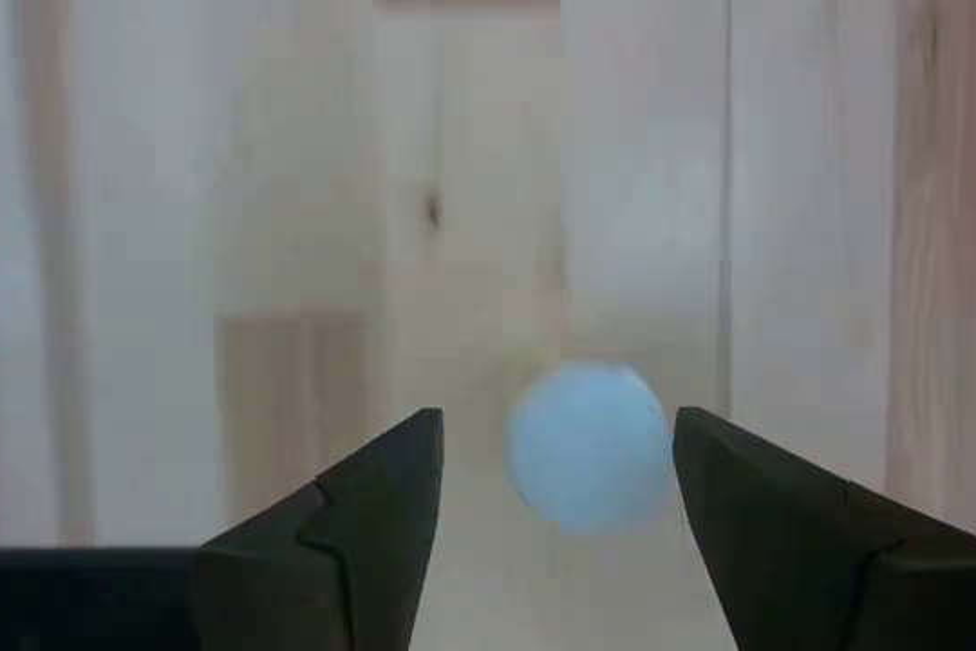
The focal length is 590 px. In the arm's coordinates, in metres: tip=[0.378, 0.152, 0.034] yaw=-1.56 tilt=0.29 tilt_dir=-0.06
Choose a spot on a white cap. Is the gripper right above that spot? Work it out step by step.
White cap: at (590, 447)
Where the gripper would land: (562, 430)
Gap right in the picture ≈ 0.004 m
Gap up in the picture ≈ -0.001 m
Picture right, in the arm's axes = (cos(yaw), sin(yaw)) = (cos(-1.56), sin(-1.56)) = (0.011, -1.000)
Picture up, in the arm's axes = (-sin(yaw), cos(yaw)) = (1.000, 0.011)
Move = gap right × picture right + gap up × picture up = 0.004 × (0.011, -1.000) + (-0.001) × (1.000, 0.011) = (-0.001, -0.004) m
Goal = tip + move = (0.378, 0.152) + (-0.001, -0.004) = (0.377, 0.148) m
Distance to move = √((-0.001)² + (-0.004)²) = 0.004 m
Lined up (within 0.02 m)? 0.004 < 0.02, so yes
